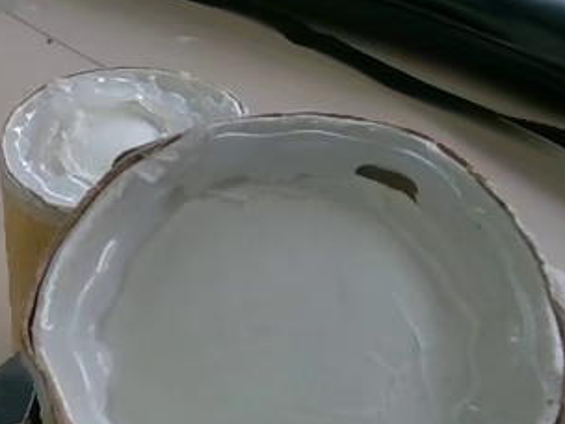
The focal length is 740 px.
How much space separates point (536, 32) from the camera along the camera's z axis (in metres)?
0.314

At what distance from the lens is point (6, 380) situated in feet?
0.245

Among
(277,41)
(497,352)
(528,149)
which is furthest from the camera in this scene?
(277,41)

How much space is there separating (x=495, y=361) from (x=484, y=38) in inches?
10.81

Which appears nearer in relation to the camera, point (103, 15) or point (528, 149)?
point (528, 149)

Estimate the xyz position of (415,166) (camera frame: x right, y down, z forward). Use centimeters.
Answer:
(1.3, -0.4, 7.4)

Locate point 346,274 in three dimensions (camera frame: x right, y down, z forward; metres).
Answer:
(0.006, 0.006, 0.072)

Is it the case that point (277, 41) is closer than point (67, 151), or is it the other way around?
point (67, 151)

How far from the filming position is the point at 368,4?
0.337 m

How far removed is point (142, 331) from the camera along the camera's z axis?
67mm

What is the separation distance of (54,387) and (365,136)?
0.038 meters

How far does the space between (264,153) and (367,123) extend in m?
0.010

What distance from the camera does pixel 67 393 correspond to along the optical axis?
0.198 feet

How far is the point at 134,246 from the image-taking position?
71 mm

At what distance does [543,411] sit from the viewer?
0.063 meters

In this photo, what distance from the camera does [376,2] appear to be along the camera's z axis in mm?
335

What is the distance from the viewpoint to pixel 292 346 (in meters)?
0.068

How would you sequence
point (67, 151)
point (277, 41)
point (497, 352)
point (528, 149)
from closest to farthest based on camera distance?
point (497, 352) < point (67, 151) < point (528, 149) < point (277, 41)

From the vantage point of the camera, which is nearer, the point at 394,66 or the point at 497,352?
the point at 497,352

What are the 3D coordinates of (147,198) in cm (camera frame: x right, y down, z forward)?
(-1.3, -0.1, 7.2)

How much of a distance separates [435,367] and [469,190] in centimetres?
1.7
